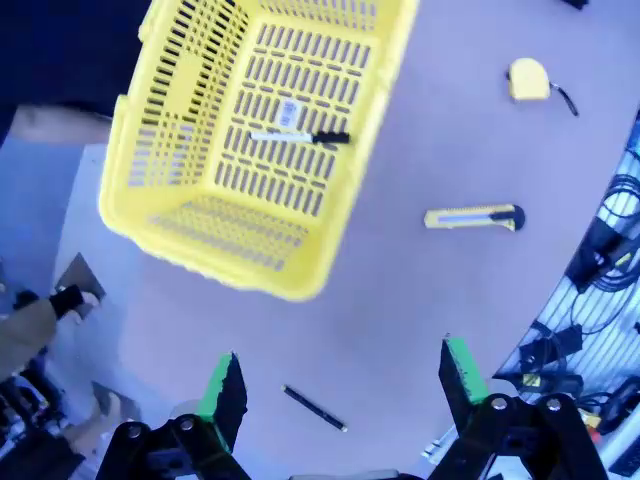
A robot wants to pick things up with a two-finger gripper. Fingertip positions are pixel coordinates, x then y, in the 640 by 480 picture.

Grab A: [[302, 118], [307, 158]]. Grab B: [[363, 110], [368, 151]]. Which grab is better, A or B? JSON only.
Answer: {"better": "A", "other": "misses"}

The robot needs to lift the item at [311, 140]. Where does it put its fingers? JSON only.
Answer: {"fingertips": [[298, 150], [299, 124]]}

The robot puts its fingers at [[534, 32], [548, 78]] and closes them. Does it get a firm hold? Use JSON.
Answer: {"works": false, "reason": "slips"}

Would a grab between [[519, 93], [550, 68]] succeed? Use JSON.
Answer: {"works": false, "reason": "finger_hits_object"}

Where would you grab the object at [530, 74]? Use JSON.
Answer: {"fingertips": [[517, 57], [535, 105]]}

